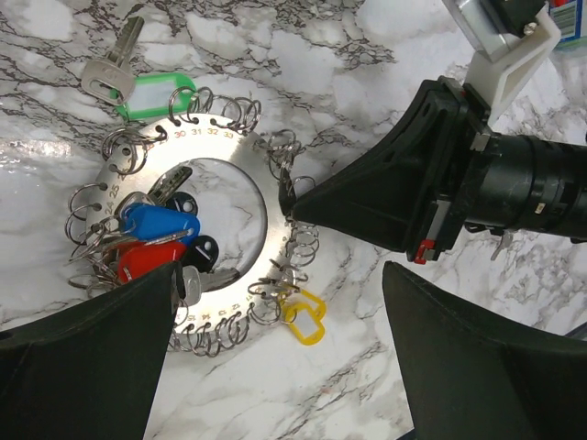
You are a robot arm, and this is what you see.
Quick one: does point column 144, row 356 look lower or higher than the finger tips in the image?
lower
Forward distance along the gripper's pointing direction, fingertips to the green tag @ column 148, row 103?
4.2 inches
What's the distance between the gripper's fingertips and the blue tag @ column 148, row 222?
3.7 inches
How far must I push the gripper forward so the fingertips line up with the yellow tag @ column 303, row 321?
1.7 inches
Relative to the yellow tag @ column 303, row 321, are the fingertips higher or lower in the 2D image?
higher
